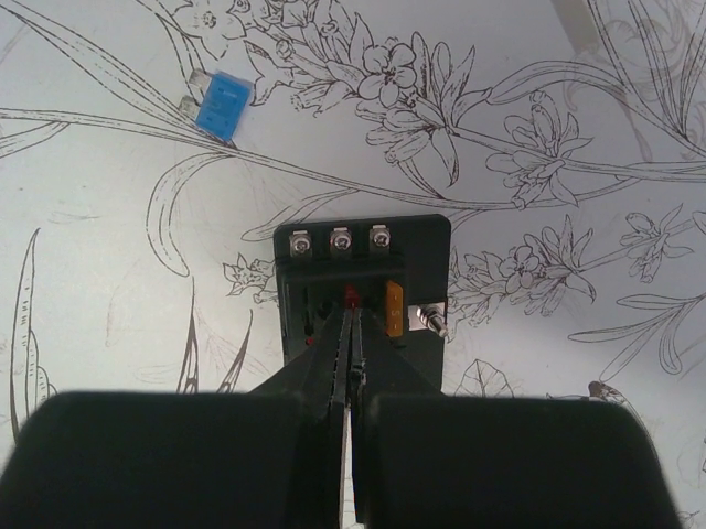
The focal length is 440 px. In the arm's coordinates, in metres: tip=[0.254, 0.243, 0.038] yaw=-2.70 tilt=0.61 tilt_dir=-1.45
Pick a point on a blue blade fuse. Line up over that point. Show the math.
Blue blade fuse: at (226, 94)
Where the gripper would land: (332, 302)
Error right in the image ~ -0.032 m
Error up in the image ~ 0.074 m
Image right, in the arm's axes = (cos(yaw), sin(yaw)) = (cos(-2.70), sin(-2.70)) = (-0.904, -0.427)
Image up, in the arm's axes = (-sin(yaw), cos(yaw)) = (0.427, -0.904)
Move = error right * image right + error up * image up = -0.032 * (-0.904, -0.427) + 0.074 * (0.427, -0.904) = (0.061, -0.053) m
Goal = tip + move = (0.254, 0.243) + (0.061, -0.053) = (0.315, 0.190) m
Distance to move = sqrt(0.061**2 + (-0.053)**2) = 0.081 m
Lined up before the move (within 0.02 m)? 0.081 >= 0.02, so no
